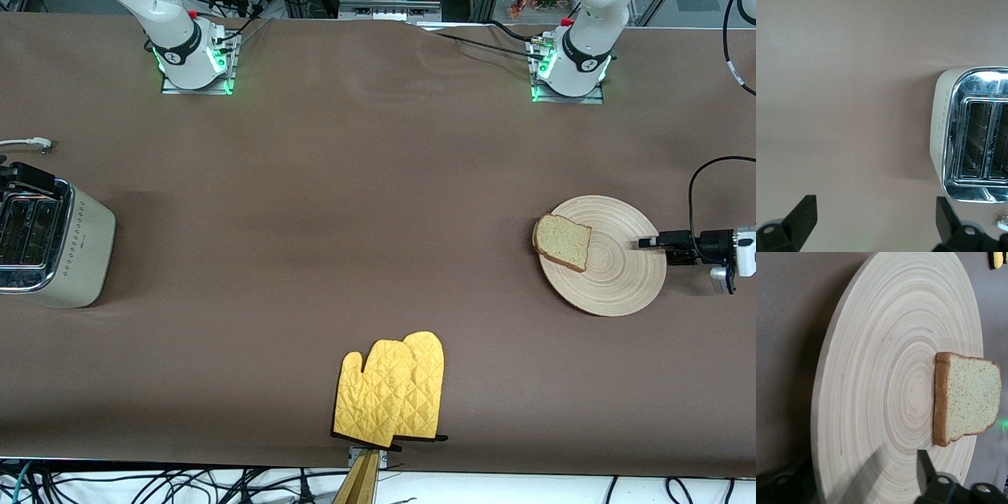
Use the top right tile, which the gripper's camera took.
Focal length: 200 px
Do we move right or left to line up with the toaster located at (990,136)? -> Right.
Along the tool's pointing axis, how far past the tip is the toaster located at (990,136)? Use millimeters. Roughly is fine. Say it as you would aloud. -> One hundred eighty-nine millimetres.
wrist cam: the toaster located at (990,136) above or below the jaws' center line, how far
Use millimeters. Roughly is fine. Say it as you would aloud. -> Up twenty-one millimetres.
